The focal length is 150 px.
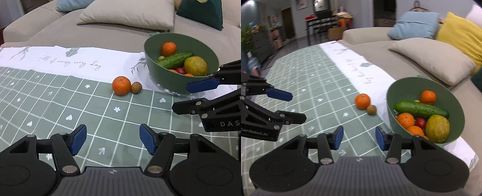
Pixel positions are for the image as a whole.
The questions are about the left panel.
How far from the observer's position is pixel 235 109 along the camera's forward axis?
0.10 metres

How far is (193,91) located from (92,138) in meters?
0.20

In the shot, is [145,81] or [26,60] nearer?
[145,81]

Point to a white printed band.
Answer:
[65,59]

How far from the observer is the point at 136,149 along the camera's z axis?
25.5 cm

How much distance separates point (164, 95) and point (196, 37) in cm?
36.8

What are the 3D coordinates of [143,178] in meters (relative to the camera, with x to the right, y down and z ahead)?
(0.011, 0.036, 0.057)

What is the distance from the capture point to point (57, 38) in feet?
1.91

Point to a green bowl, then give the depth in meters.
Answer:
[154, 71], 0.307 meters

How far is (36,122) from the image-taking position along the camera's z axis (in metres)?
0.30

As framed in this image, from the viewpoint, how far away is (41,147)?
86 millimetres

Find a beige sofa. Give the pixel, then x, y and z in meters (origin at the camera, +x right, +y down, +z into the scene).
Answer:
(112,32), at (-0.032, -0.267, 0.553)

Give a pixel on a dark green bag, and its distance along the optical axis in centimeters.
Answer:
[201,1], 48.7 centimeters

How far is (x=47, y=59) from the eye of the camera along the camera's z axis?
46.9 cm

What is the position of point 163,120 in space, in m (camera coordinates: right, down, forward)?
(0.091, 0.047, 0.294)

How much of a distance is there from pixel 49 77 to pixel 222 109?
432 millimetres

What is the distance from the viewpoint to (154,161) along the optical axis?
69 millimetres

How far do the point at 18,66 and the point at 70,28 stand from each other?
32.2 cm

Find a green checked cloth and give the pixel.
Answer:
(14, 98)

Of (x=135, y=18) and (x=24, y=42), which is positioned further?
(x=24, y=42)

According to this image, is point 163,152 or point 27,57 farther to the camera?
point 27,57

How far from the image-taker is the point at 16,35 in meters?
0.67

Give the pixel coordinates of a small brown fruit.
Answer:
[136,87]
